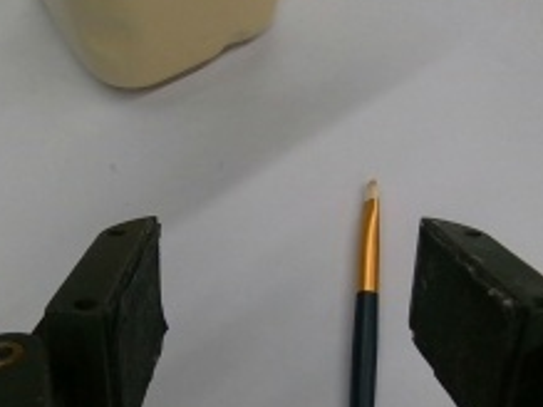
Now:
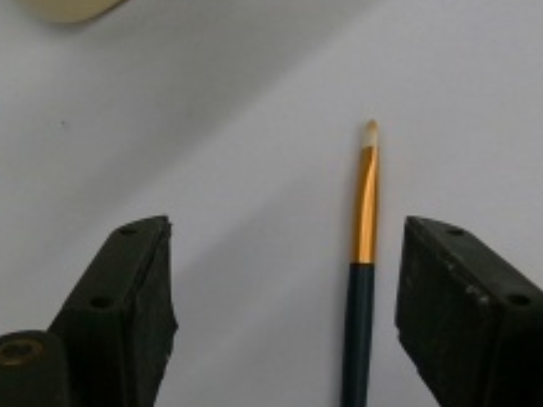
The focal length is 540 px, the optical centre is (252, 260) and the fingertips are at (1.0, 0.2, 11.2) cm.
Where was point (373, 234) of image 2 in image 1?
[376, 268]
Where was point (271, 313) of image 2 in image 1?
[282, 336]
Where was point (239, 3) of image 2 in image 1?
[269, 87]
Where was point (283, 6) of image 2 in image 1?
[305, 91]
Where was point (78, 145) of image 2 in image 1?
[120, 185]
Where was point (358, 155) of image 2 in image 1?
[361, 206]
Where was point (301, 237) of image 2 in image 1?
[312, 270]
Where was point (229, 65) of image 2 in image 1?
[257, 132]
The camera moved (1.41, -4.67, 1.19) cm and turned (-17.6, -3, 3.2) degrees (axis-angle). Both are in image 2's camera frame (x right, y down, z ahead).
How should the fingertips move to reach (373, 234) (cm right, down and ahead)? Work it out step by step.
In image 1: (376, 268)
Lens distortion: small
With the camera's turn undone = (376, 268) rotated by (17.6, 3, -3.2) degrees = (408, 88)
Disparity in y = 88 - 234 = -146 px
Pixels from centre = 88 - 260 = -172 px
Depth = (focal length * move down - pixels from centre * move ahead) / disparity = (540 * (-4.67) - (-172) * 1.19) / (-146) = (-2521.8 - (-204.68)) / (-146) = -2317.12 / (-146) = 15.9 cm
Right of the camera = (x - centre x) * depth / focal length = (373 - 252) * 15.9 / 540 = 3.6 cm
Down from the camera = (y - centre y) * depth / focal length = (234 - 260) * 15.9 / 540 = -0.8 cm
From the fingertips = (right, down, depth) - fingertips = (3.6, -0.8, 15.9) - (1.0, 0.2, 11.2) = (2.6, -1.0, 4.7) cm
If I closed now, would that point be between the fingertips? no
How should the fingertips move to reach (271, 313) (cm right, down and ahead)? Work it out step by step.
In image 1: (282, 336)
Lens distortion: small
With the camera's turn undone = (282, 336) rotated by (17.6, 3, -3.2) degrees = (310, 166)
Disparity in y = 166 - 313 = -147 px
Pixels from centre = 166 - 260 = -94 px
Depth = (focal length * move down - pixels from centre * move ahead) / disparity = (540 * (-4.67) - (-94) * 1.19) / (-147) = (-2521.8 - (-111.86)) / (-147) = -2409.94 / (-147) = 16.4 cm
Right of the camera = (x - centre x) * depth / focal length = (271 - 252) * 16.4 / 540 = 0.6 cm
Down from the camera = (y - centre y) * depth / focal length = (313 - 260) * 16.4 / 540 = 1.6 cm
From the fingertips = (right, down, depth) - fingertips = (0.6, 1.6, 16.4) - (1.0, 0.2, 11.2) = (-0.4, 1.4, 5.2) cm
If I closed now, would that point be between the fingertips? no
